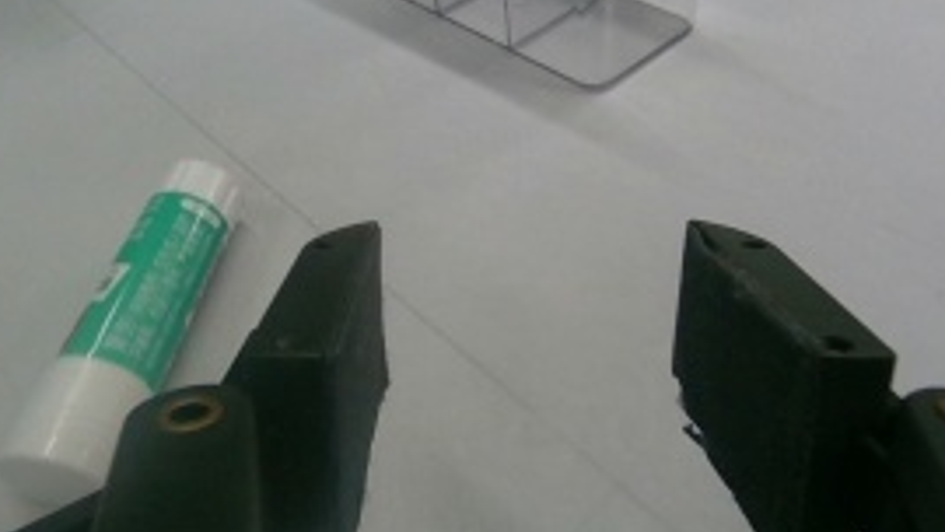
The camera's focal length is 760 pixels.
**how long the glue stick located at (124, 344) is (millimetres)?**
about 97mm

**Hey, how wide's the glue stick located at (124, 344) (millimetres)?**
about 24mm

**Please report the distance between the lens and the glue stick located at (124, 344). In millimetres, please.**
about 179mm

